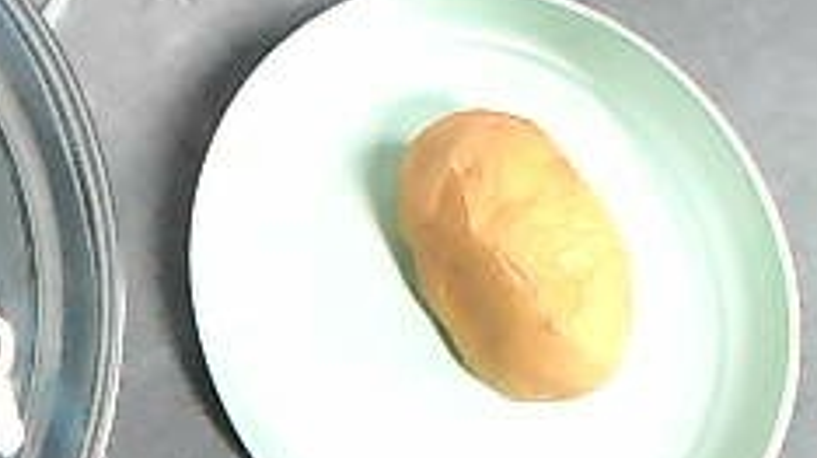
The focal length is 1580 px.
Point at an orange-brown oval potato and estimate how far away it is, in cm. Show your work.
Location: (514, 242)
Edge pixels: (432, 125), (599, 387)
Span in pixels = sqrt((599 - 432)**2 + (387 - 125)**2) = 311 px
Physical span ~ 9.4 cm
Depth = focal length * physical span / span in pixels = 1580 * 9.4 / 311 = 47.8 cm
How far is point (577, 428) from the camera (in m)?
0.515
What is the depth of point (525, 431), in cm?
51.0
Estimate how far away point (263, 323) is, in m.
0.502
